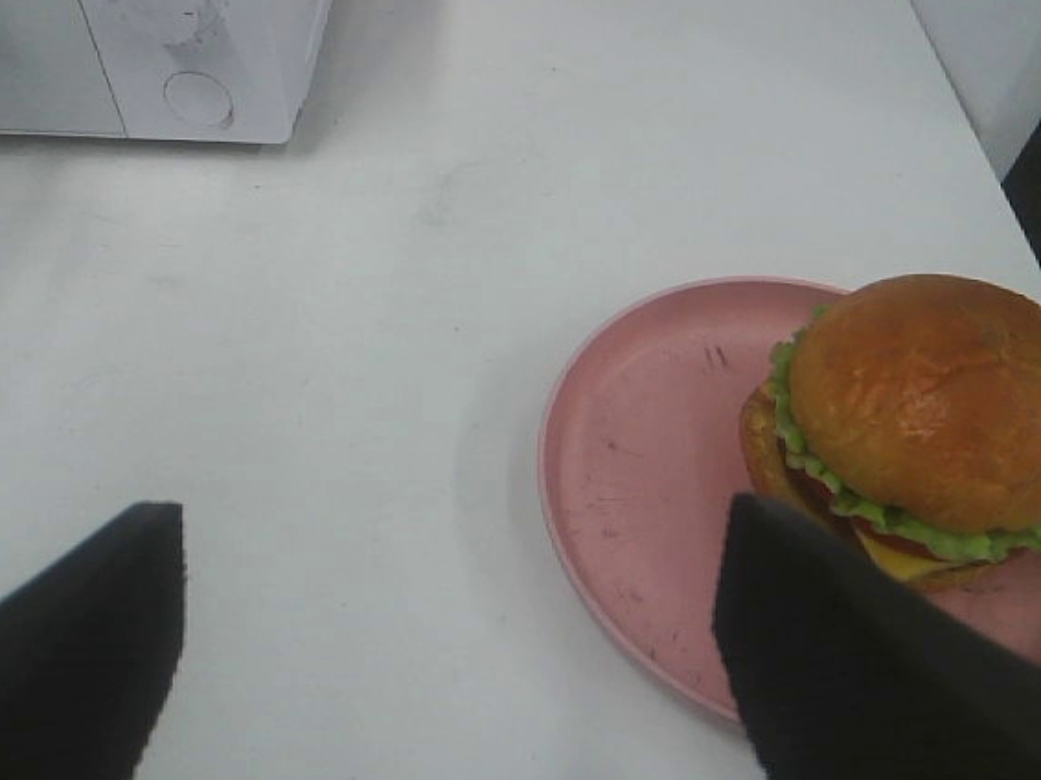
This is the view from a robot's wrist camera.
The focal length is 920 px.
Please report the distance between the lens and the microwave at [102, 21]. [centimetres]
Its depth is about 45.9 centimetres.
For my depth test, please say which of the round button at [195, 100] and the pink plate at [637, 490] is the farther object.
The round button is further away.
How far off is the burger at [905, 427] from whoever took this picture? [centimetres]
Somewhere near 31.1 centimetres.
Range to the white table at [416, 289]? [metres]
Depth: 0.474 metres.
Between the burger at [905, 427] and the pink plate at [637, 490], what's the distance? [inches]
Just about 4.7 inches.
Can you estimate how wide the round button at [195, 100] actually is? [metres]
0.035 metres
